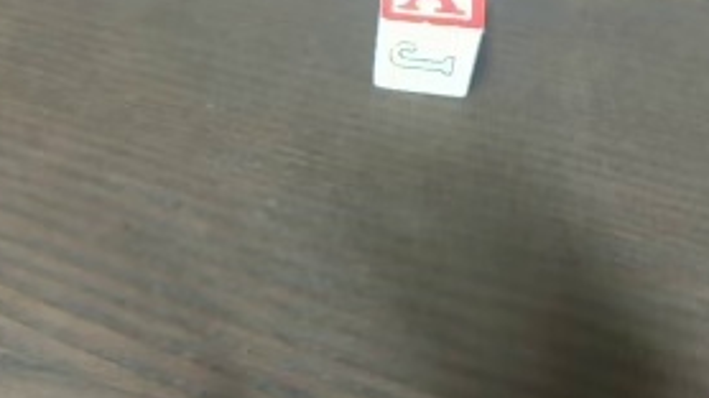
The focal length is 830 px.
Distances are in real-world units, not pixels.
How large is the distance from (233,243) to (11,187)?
0.068 metres

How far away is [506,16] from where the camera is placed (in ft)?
0.924

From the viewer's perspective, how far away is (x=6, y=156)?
241 mm

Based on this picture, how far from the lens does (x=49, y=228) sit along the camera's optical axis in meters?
0.229

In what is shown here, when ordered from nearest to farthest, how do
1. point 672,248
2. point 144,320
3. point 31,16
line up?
1. point 144,320
2. point 672,248
3. point 31,16

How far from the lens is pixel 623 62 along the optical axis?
27.3 centimetres

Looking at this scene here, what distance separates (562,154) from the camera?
9.92 inches

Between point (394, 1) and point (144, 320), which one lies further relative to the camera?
point (394, 1)

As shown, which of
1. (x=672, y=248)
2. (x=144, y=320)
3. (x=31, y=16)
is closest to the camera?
(x=144, y=320)

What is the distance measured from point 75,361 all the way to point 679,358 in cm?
15.4

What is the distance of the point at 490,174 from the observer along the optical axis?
24.7 centimetres

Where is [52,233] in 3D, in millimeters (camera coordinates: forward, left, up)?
(228, 85, -10)

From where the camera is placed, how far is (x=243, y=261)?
0.227m

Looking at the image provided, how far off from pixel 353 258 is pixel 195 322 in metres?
0.046

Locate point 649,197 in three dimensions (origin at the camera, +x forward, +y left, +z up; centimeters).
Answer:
(24.5, -8.4, 0.1)

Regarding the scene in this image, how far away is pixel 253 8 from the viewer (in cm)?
27.9

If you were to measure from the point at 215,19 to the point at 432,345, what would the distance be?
132 millimetres

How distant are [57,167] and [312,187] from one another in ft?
0.249

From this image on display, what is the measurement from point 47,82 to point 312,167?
0.091 m

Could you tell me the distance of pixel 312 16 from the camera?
27.8 cm

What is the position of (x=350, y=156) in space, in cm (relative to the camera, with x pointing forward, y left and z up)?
(24.8, 0.2, 1.3)

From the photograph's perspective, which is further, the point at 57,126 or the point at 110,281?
the point at 57,126

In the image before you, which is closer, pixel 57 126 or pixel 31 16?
pixel 57 126
